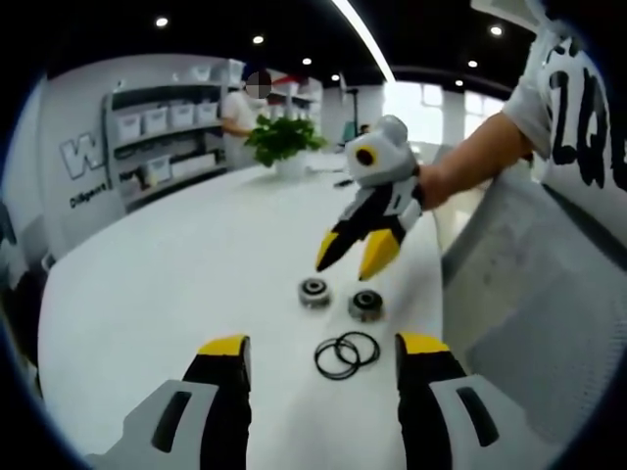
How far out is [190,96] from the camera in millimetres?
1786

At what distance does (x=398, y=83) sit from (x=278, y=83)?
2727mm

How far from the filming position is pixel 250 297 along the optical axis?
26.6 centimetres

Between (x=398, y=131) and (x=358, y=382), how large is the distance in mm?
270

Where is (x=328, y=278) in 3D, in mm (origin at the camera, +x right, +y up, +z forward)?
(14, -55, 298)

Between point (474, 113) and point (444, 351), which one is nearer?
point (444, 351)

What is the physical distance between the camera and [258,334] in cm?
21.3

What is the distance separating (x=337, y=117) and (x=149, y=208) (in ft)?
15.067

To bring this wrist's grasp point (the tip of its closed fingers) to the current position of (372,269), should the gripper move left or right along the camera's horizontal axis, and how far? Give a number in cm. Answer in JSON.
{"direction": "right", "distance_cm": 4.4}

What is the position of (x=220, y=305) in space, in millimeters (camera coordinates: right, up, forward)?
(-132, -88, 249)

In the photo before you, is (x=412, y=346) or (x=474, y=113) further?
(x=474, y=113)

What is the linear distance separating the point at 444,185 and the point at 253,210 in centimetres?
48.2

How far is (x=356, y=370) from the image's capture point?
17.0cm

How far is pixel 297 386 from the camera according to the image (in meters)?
0.158

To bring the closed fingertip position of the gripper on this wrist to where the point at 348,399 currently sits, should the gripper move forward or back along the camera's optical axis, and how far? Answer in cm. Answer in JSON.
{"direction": "forward", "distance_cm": 2.9}

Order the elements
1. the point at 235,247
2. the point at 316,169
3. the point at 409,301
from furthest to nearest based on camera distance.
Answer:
1. the point at 316,169
2. the point at 235,247
3. the point at 409,301

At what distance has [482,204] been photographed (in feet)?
0.863

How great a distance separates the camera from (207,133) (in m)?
2.308

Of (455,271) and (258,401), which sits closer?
(258,401)

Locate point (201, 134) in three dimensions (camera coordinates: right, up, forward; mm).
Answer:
(-1604, 1443, 2248)

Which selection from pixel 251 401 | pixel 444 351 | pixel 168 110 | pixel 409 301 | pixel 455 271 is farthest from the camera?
pixel 168 110

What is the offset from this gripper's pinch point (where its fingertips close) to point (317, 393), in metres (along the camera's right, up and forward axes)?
(-0.005, -0.080, 0.036)

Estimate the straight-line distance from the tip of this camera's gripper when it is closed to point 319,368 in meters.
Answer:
0.088

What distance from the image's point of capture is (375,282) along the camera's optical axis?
11.22 inches

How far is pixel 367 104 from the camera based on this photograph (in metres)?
3.969

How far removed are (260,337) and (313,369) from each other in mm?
71

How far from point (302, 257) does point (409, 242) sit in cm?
20.8
